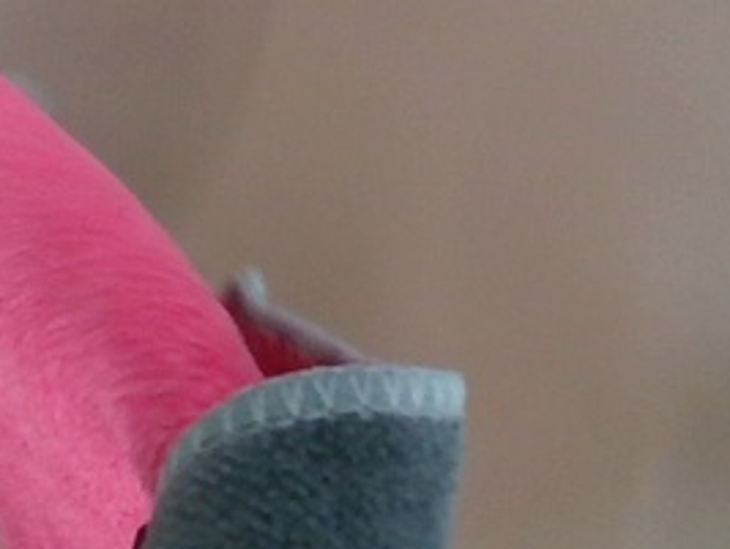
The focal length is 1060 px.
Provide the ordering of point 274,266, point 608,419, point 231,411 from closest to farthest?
point 231,411 → point 274,266 → point 608,419

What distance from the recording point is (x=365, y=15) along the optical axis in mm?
398

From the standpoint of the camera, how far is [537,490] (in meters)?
0.452

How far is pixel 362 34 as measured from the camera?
1.303 ft

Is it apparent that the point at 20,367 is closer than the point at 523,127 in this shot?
Yes

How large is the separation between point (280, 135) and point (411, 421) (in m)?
0.274

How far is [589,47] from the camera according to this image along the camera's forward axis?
0.458m

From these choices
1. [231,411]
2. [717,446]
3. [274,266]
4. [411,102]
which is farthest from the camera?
[717,446]

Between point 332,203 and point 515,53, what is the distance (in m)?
0.107

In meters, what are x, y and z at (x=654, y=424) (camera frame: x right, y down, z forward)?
(0.125, 0.065, 0.486)

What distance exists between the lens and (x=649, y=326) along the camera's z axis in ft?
1.581

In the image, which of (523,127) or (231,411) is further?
(523,127)

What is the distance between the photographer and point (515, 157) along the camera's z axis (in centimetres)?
43.8

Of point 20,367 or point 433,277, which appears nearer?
point 20,367

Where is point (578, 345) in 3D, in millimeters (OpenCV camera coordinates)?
(88, 29, 460)

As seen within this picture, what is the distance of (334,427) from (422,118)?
0.309m

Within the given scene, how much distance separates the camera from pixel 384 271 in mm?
407

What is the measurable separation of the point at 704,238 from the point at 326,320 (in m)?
0.200

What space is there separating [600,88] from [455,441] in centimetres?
36.4

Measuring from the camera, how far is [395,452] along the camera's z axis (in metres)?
0.117

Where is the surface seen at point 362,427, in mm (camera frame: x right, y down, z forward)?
(-1, 16, 116)

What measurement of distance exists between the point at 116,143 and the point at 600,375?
234 millimetres

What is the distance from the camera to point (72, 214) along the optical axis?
230mm
